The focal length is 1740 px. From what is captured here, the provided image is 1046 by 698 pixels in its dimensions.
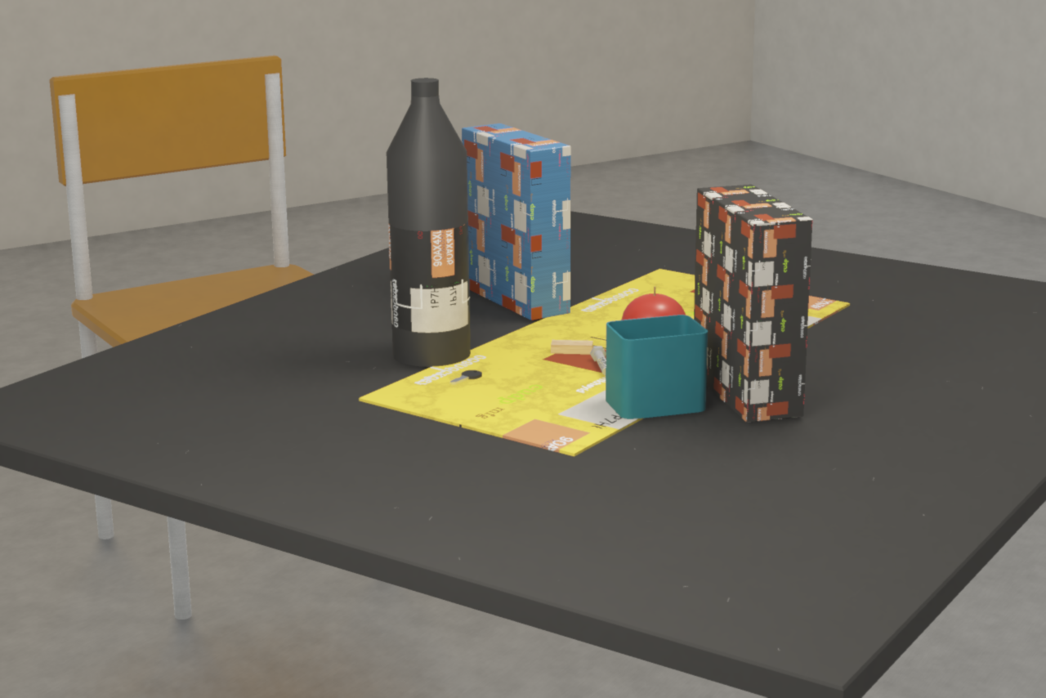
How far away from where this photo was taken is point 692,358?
1.76 meters

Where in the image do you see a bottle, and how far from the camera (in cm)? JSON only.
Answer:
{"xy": [428, 234], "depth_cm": 188.0}

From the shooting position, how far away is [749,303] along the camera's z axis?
1.72m

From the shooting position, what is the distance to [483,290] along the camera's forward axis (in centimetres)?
217.7

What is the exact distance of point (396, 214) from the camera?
6.192ft

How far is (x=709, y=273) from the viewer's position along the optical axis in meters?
1.82

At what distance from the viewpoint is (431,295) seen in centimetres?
190.2

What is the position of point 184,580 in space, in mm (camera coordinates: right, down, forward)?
(-560, 383, 2877)

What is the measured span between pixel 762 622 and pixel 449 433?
1.592 feet

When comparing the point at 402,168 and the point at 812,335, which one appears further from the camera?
the point at 812,335

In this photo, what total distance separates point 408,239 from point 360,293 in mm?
339

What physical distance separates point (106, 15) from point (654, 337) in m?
3.72

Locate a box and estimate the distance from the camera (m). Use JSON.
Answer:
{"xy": [519, 220], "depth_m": 2.069}

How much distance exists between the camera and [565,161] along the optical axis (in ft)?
6.72

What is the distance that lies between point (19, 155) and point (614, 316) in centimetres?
344.4

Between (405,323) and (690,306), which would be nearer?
(405,323)

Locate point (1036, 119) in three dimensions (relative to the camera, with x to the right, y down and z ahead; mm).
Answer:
(1590, -709, 5382)

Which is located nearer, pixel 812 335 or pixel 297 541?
pixel 297 541

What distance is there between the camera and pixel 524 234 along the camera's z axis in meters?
2.06
